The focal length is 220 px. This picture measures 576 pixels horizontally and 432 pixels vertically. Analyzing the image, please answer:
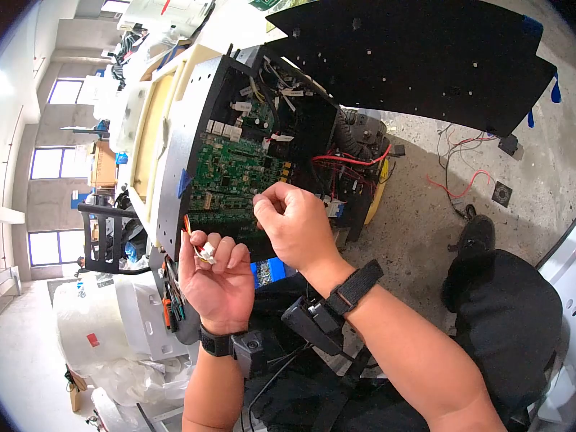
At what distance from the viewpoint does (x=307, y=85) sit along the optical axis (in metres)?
0.338

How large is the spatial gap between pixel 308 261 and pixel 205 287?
0.113 metres

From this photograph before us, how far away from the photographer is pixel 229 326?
22.7 cm

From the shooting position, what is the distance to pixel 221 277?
0.251 metres

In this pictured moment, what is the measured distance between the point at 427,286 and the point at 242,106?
0.681 meters

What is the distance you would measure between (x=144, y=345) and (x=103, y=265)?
0.412m

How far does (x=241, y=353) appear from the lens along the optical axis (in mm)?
195

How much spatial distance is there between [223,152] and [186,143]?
7.4 cm

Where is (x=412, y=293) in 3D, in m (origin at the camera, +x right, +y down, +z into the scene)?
(0.395, 0.242, 0.592)

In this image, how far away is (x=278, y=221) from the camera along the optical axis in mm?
217

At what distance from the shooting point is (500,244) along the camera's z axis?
40.7cm

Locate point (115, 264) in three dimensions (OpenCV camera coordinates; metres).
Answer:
(-0.708, 0.187, 0.693)

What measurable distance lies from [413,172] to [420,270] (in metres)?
0.307

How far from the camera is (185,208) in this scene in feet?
0.822

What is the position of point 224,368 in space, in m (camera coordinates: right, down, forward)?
(-0.082, 0.193, 0.225)

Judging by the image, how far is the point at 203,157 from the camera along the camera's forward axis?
27.8 cm

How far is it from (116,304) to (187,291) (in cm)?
90.9

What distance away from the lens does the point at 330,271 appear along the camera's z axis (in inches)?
7.98
